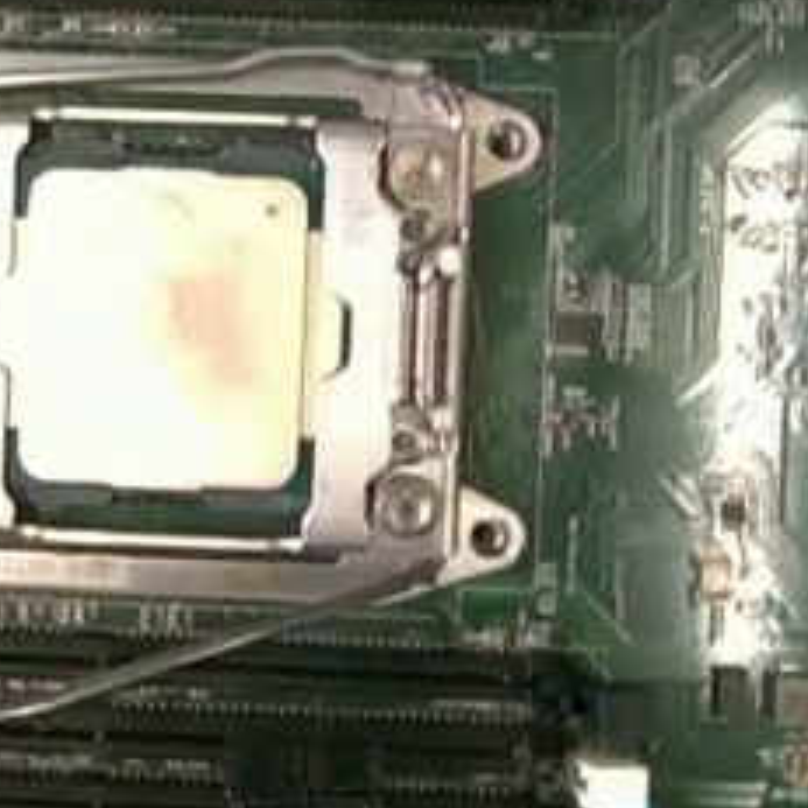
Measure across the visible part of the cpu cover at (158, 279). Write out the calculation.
Actual size ≈ 7.5 cm
Opposite edges: (145, 596), (168, 58)
Size in the image = sqrt((168 - 145)^2 + (596 - 58)^2) = 538 px
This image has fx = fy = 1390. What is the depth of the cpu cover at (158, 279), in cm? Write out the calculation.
Distance from the camera = focal length * actual size / size in the image = 1390 * 7.5 / 538 = 19.4 cm
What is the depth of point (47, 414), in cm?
19.0
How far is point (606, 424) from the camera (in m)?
0.196
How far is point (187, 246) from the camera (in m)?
0.189
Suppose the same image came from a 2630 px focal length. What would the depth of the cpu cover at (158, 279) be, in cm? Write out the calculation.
Distance from the camera = focal length * actual size / size in the image = 2630 * 7.5 / 538 = 36.7 cm
